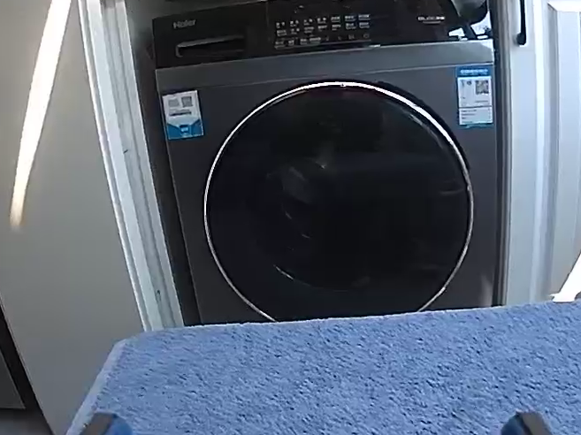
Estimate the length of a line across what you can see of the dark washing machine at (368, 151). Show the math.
True size ≈ 59.4 cm
Edge pixels: (170, 167), (498, 142)
Size in pixels = √((498 - 170)² + (167 - 142)²) = 329 px
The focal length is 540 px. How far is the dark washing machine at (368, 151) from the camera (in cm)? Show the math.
Distance from the camera = focal length × true size / size in pixels = 540 × 59.4 / 329 = 97.5 cm
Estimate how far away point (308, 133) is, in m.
0.896
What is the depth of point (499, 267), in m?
1.060
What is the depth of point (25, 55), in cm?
78.2
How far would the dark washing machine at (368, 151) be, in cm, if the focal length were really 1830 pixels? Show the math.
Distance from the camera = focal length × true size / size in pixels = 1830 × 59.4 / 329 = 330.4 cm
